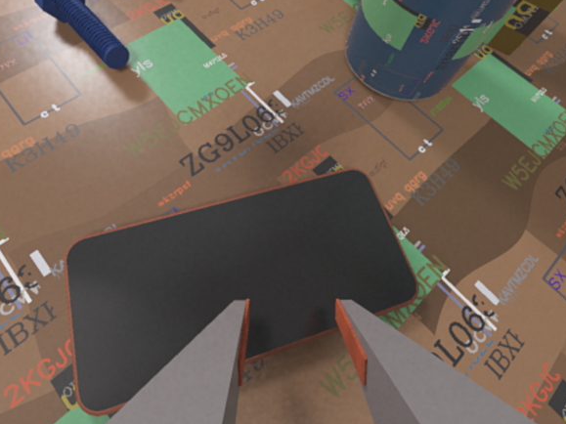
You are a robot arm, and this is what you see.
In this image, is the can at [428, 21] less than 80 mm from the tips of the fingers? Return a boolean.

false

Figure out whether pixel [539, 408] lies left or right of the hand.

Right.

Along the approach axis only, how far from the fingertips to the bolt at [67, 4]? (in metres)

About 0.083 m along the axis.

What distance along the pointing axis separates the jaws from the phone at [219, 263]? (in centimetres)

The phone at [219, 263]: 2.4 cm.

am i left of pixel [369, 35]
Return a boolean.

true

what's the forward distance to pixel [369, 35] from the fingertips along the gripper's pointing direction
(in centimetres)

Approx. 7.1 cm.

